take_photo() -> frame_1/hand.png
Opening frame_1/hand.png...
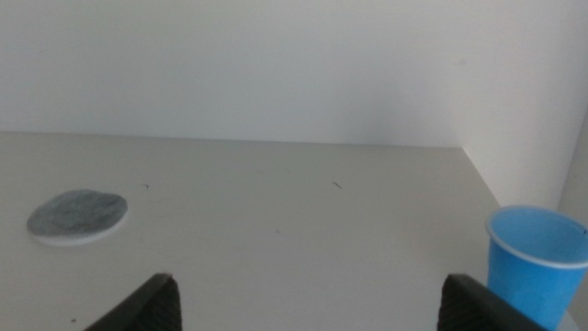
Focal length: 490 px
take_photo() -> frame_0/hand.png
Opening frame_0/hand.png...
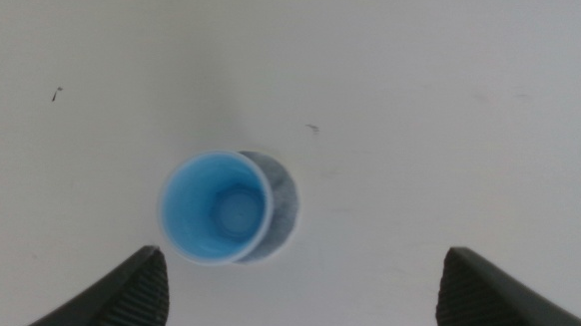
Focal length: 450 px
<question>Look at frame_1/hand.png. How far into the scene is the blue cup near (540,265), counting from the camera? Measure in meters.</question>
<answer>In camera coordinates, the blue cup near (540,265) has a depth of 0.309 metres.</answer>
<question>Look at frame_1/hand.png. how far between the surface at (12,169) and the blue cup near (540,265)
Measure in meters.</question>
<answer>The distance from the surface at (12,169) to the blue cup near (540,265) is 0.519 metres.</answer>
